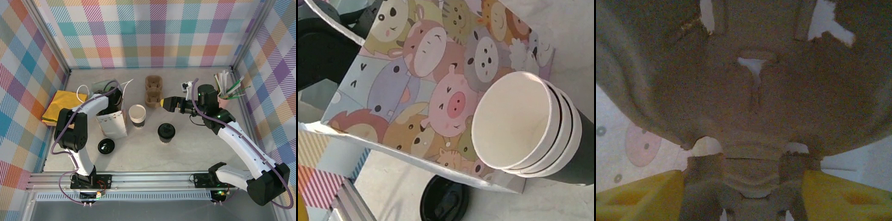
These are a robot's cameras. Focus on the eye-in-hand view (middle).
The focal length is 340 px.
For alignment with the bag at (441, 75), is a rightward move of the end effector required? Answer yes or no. No.
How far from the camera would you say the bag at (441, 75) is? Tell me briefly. From the viewpoint of this photo, the bag at (441, 75) is 33.2cm away.
